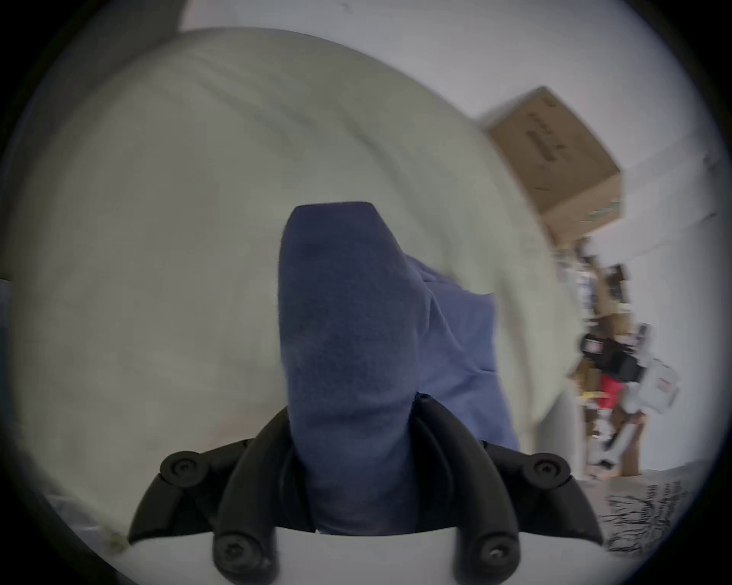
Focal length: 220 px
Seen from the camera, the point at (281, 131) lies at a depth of 0.178 metres.
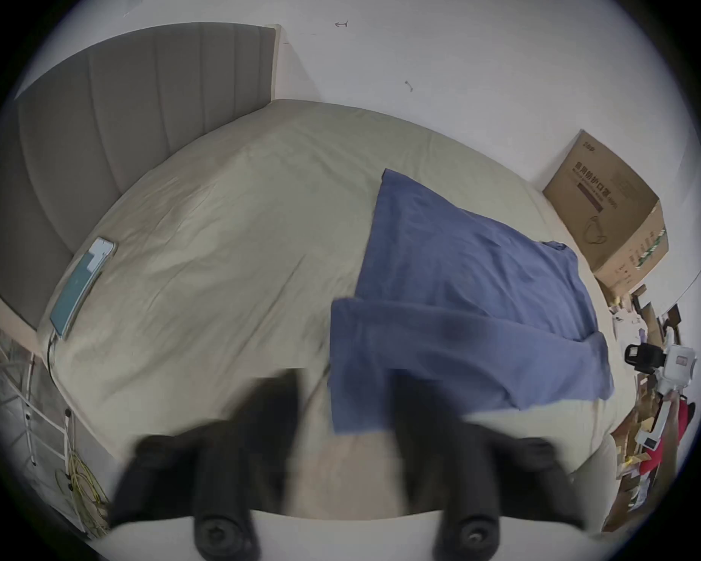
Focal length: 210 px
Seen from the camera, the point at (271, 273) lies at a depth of 0.220 metres.
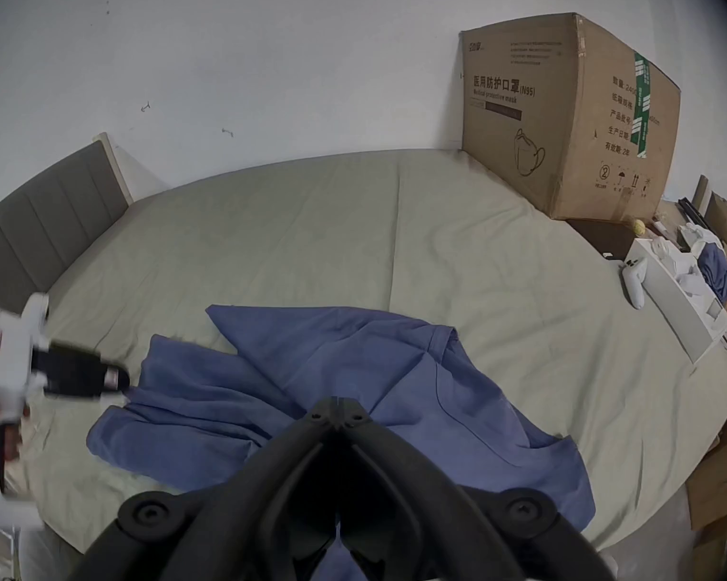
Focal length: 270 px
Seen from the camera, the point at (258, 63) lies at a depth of 0.685 metres.
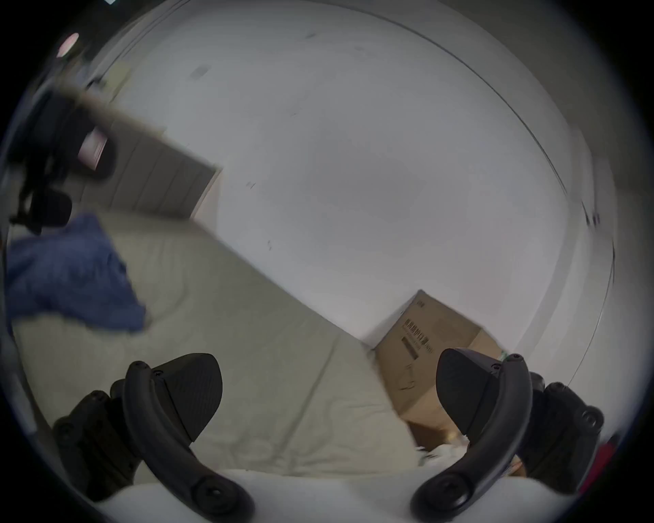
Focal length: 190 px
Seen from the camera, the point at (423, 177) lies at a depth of 1.052 metres.
